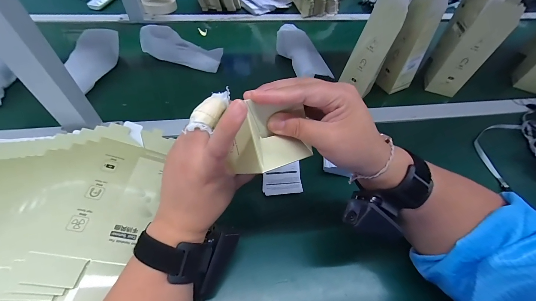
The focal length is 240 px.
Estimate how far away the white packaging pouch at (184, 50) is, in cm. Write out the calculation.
Endpoints: (139, 34), (220, 61)
True span: about 19.8 cm
Span in the image = sqrt((220 - 139)^2 + (61 - 34)^2) = 85 px
Depth = focal length * true span / span in the image = 240 * 19.8 / 85 = 55.9 cm
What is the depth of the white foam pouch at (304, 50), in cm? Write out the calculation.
Endpoints: (279, 28), (333, 78)
True span: about 17.9 cm
Span in the image = sqrt((333 - 279)^2 + (78 - 28)^2) = 74 px
Depth = focal length * true span / span in the image = 240 * 17.9 / 74 = 58.1 cm
